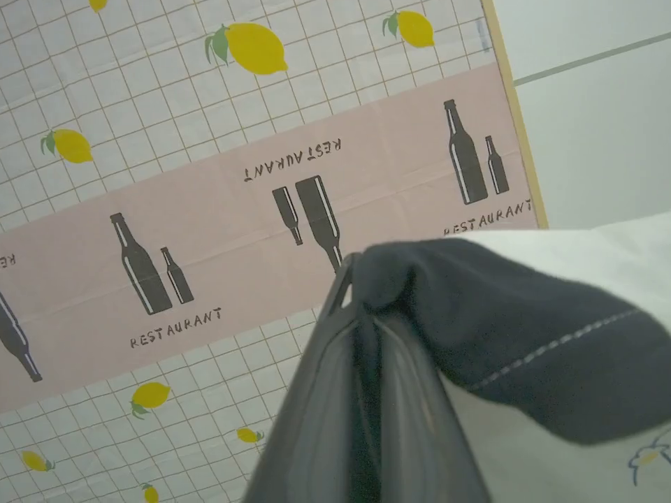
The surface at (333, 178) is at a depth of 58.8 centimetres.
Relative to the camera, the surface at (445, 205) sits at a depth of 59.3 centimetres.
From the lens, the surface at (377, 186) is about 59.1 centimetres away.
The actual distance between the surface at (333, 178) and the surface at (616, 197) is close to 68.9 centimetres.
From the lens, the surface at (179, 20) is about 54.1 centimetres away.
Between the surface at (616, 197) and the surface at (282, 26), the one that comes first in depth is the surface at (282, 26).
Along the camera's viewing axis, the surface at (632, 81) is 70.2 centimetres out.
